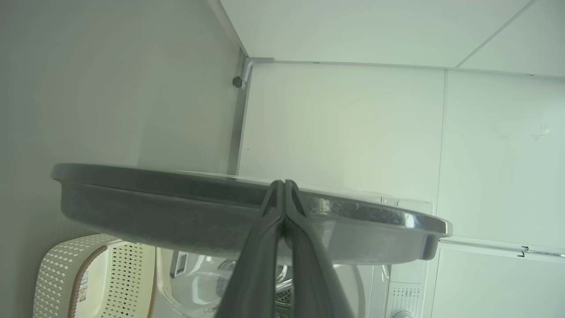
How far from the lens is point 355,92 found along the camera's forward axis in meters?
0.980

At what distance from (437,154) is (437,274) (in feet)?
1.601

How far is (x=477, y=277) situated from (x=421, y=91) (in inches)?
31.74

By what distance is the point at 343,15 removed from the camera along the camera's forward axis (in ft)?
2.463

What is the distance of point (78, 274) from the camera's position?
0.349m

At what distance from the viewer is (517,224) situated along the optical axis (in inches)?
33.02

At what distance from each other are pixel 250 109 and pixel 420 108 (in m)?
0.764

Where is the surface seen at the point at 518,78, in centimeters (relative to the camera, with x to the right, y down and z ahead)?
(106.2, -34.4, 90.4)

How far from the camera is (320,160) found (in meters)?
0.961

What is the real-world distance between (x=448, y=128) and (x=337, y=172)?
1.689 ft

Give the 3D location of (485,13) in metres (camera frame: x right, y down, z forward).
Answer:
(0.661, -0.459, 0.655)

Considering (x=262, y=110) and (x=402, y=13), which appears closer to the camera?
(x=402, y=13)

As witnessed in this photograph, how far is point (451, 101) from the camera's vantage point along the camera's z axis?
0.925 metres

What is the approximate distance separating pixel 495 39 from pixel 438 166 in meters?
0.514

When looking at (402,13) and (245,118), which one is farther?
(245,118)

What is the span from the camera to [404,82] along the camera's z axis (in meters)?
0.959

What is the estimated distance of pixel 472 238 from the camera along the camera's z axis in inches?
33.52

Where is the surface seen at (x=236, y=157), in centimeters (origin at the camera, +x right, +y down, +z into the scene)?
(-21.4, 1.4, 101.2)

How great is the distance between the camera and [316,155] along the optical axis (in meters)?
0.967

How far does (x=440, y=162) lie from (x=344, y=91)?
514 mm
